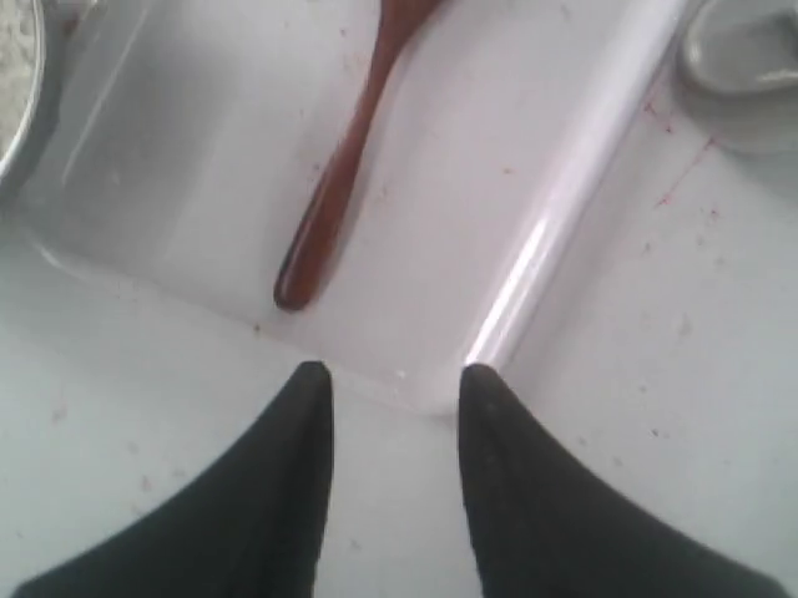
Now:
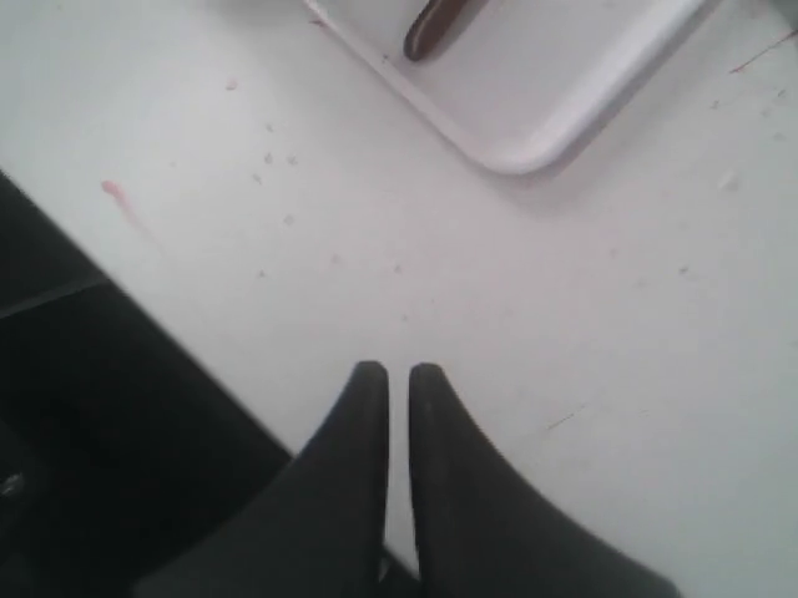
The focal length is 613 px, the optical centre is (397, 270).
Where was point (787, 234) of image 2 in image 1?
[750, 377]
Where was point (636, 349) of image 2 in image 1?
hidden
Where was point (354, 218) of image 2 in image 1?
hidden
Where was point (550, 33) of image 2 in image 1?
[446, 216]
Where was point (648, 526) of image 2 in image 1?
out of view
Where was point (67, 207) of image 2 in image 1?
out of view
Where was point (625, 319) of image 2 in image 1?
hidden
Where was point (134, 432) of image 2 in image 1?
out of view
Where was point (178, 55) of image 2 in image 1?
out of view
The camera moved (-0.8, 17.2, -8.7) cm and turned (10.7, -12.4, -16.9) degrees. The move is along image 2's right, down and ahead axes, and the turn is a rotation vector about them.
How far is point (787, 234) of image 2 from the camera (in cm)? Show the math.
Same point in image 1: (750, 377)
Lens distortion: small
Without the rotation = (750, 377) rotated by (-10.7, 12.4, 16.9) degrees = (911, 678)
Disparity in y = 678 − 234 = 444 px
Pixels from centre = 678 − 270 = 408 px
Depth = (focal length × move down − pixels from centre × move ahead) ÷ disparity = (613 × 17.2 − 408 × (-8.7)) ÷ 444 = (10543.6 − (-3549.6)) ÷ 444 = 14093.2 ÷ 444 = 31.7 cm
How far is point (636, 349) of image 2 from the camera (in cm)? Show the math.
Same point in image 1: hidden, so can't triangulate
Estimated depth ≈ 31.0 cm
